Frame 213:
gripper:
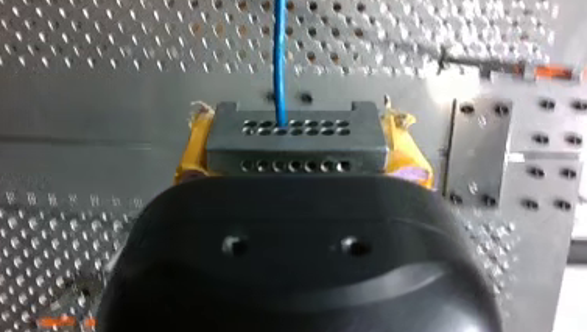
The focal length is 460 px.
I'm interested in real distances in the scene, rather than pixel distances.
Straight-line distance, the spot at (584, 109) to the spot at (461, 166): twelve centimetres.
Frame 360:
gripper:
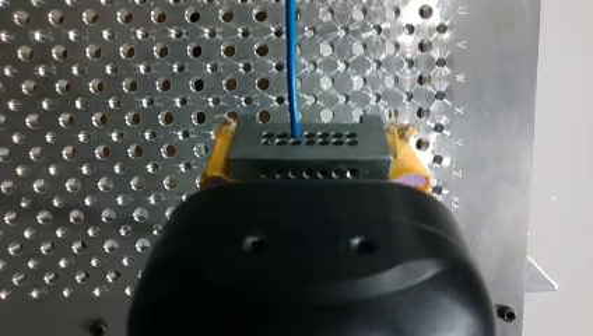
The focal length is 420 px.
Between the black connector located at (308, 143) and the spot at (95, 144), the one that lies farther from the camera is the spot at (95, 144).
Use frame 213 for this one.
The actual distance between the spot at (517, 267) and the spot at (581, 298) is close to eleven centimetres.
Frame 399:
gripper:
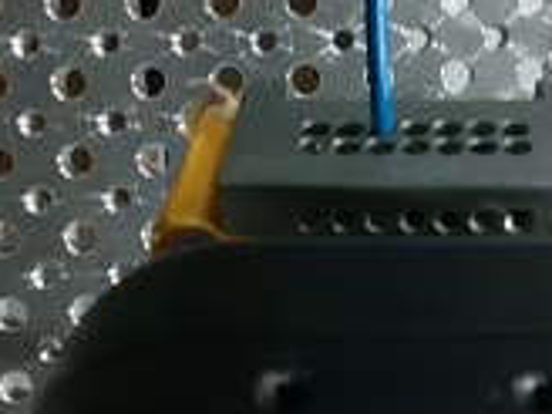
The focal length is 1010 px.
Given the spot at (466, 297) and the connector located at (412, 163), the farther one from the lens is the connector located at (412, 163).
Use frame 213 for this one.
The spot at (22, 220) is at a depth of forty-four centimetres.
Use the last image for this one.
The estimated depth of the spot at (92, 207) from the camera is twenty-seven centimetres.
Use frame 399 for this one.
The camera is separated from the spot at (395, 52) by twenty-six centimetres.
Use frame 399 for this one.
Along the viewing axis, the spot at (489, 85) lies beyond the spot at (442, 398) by nineteen centimetres.
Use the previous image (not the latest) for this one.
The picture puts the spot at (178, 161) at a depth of twenty-six centimetres.
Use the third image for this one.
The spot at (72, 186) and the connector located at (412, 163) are seventeen centimetres apart.
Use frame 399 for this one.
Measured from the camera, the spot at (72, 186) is twenty-seven centimetres away.
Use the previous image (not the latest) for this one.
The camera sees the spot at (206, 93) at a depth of twenty-six centimetres.
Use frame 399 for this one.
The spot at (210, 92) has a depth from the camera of twenty-seven centimetres.
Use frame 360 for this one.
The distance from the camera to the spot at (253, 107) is twenty-six centimetres.
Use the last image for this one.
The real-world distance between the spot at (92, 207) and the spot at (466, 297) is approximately twenty centimetres.
